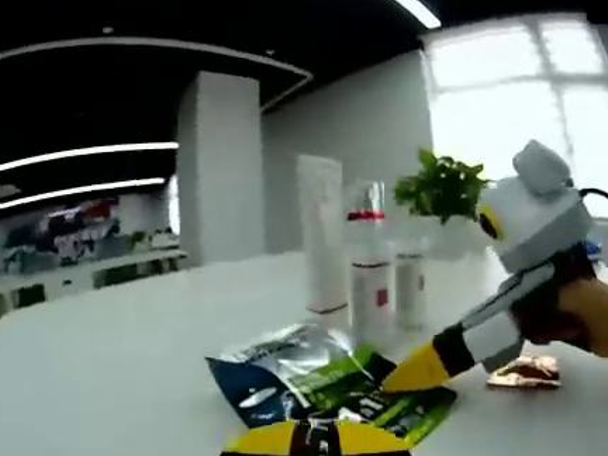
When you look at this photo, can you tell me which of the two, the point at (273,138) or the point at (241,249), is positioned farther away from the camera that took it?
the point at (273,138)
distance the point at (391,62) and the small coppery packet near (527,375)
3.0 m
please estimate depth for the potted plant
0.9 m
